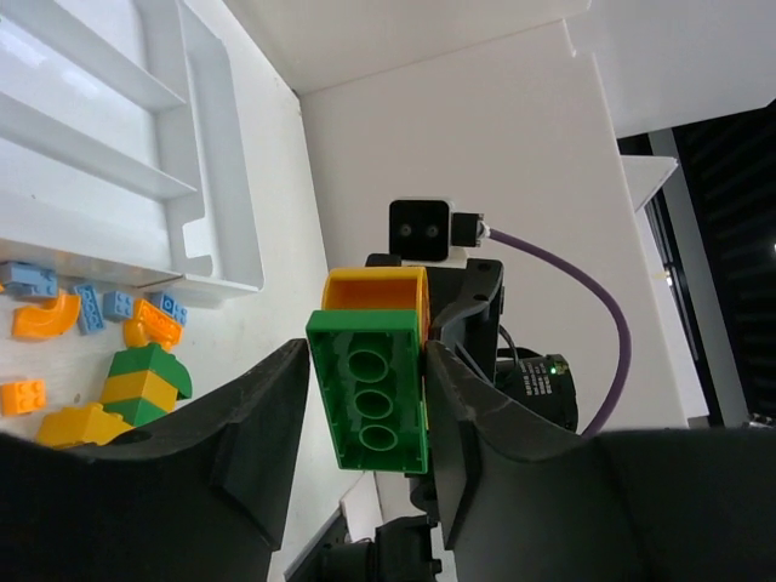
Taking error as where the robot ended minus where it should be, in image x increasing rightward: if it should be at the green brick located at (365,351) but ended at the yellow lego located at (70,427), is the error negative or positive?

negative

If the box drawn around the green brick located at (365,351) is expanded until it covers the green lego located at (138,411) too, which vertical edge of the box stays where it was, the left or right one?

right

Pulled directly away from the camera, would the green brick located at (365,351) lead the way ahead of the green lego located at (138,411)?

no

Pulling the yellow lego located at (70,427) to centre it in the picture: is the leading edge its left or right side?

right

